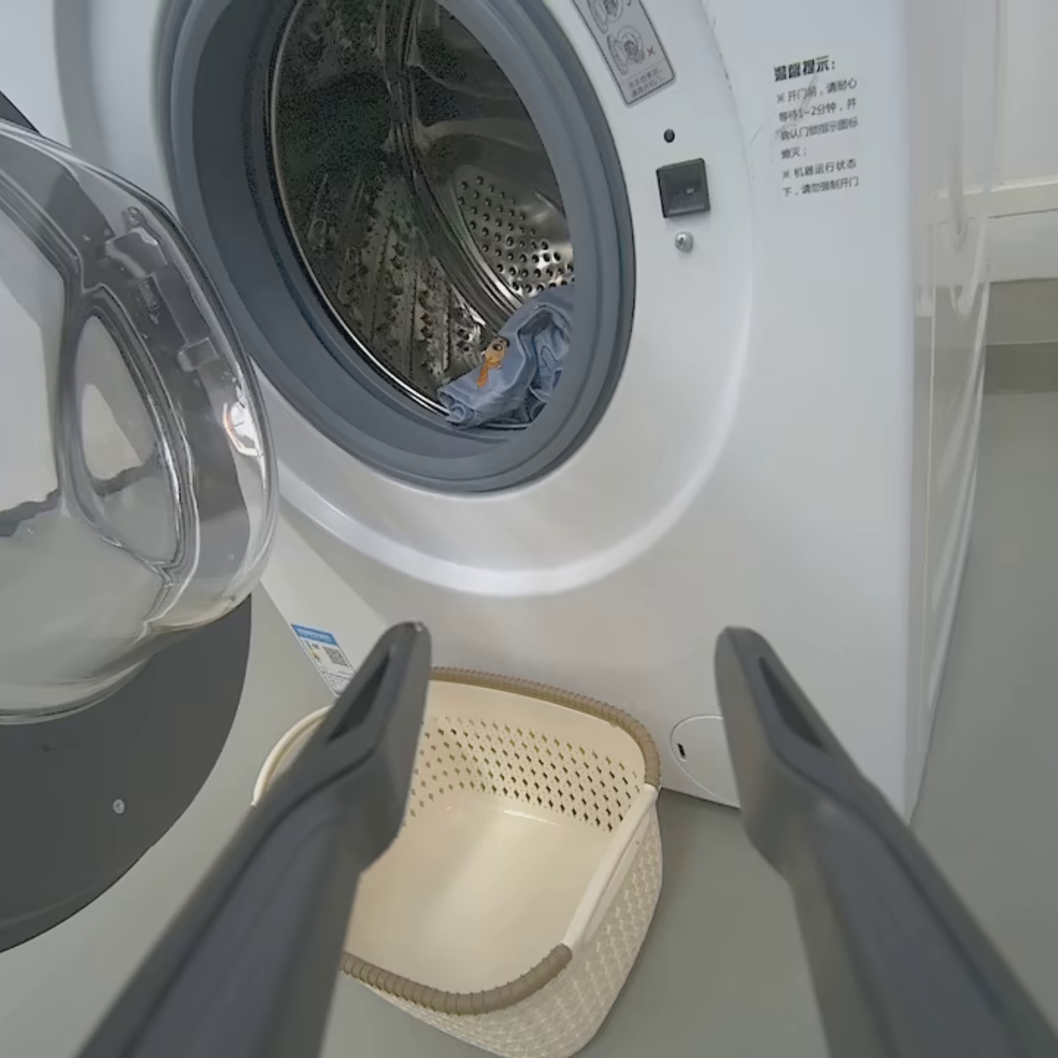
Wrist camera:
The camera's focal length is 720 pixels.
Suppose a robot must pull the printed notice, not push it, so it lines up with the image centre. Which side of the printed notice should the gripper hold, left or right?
Left.
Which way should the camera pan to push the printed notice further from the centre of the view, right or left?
Left.
